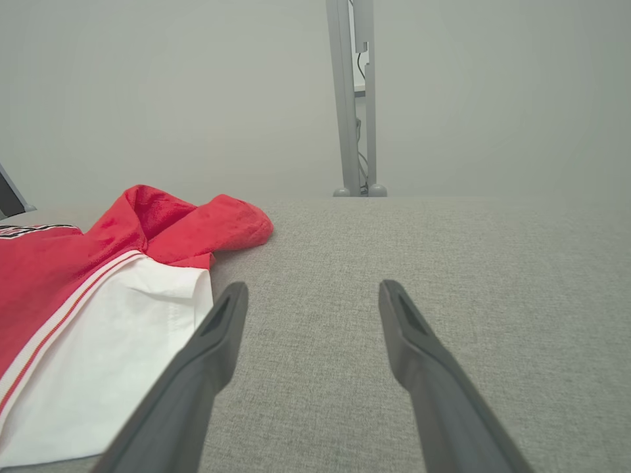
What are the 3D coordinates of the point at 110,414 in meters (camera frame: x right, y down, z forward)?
(-0.116, 0.100, 0.171)

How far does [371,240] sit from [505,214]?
0.448 ft

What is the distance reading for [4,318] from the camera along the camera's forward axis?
0.190m

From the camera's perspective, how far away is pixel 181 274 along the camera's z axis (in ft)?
0.736

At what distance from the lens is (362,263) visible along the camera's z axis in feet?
0.872

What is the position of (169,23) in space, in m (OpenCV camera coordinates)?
(-0.271, -0.394, 0.615)

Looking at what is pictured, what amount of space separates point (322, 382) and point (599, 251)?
0.240 meters

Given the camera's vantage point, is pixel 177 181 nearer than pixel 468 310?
No

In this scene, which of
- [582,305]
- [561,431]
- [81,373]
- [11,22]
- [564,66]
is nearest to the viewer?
[561,431]

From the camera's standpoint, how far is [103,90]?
71.0 cm

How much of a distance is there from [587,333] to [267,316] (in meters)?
0.199

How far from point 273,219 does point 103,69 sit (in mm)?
610

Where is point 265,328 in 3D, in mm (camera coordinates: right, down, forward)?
(-34, 63, 215)

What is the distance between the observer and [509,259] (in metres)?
0.254

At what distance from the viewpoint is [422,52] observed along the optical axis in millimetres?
566

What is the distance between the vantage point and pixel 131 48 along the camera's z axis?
2.135 feet

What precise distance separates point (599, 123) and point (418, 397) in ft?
2.305

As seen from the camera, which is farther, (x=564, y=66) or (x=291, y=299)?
(x=564, y=66)

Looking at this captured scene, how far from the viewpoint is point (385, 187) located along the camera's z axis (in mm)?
713

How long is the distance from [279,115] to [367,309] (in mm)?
543

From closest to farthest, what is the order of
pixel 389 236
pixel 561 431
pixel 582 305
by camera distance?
pixel 561 431 < pixel 582 305 < pixel 389 236

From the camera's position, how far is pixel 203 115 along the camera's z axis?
2.285 ft

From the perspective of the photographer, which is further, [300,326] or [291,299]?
[291,299]
